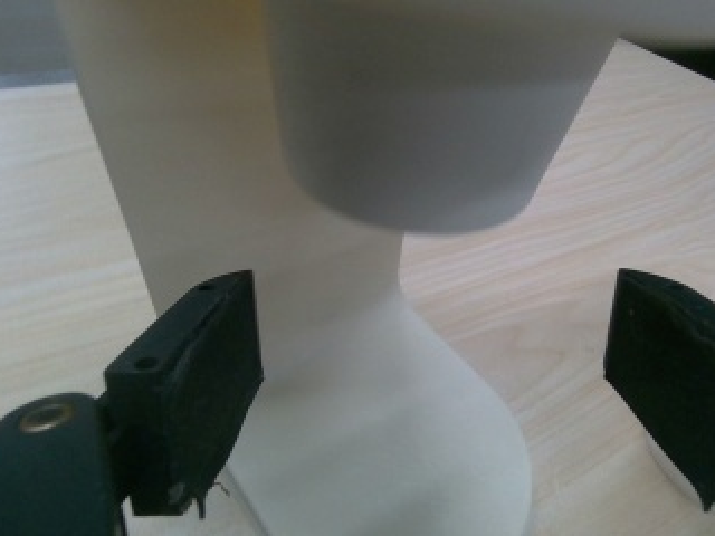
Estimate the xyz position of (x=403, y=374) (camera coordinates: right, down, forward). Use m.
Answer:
(0.019, 0.044, 0.201)

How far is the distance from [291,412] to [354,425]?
0.024m

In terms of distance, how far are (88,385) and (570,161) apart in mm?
357

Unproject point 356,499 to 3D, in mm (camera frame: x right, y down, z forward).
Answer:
(0, 79, 166)

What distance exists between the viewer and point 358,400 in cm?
19.2

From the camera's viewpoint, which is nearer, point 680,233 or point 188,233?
point 188,233

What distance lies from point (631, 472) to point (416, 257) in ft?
0.469

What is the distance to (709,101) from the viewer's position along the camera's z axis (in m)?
0.533

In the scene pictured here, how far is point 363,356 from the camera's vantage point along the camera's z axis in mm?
205

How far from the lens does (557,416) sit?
0.203 meters

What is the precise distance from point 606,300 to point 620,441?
88 millimetres

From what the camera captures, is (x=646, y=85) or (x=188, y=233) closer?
(x=188, y=233)

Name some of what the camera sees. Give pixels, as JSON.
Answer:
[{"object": "lowest cup", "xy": [427, 123]}]

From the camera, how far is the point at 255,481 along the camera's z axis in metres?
0.169

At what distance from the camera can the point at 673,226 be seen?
0.324m

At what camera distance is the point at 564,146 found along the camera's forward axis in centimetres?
40.2

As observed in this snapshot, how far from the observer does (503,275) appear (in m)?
0.266

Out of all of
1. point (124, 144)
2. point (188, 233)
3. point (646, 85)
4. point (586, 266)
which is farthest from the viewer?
point (646, 85)
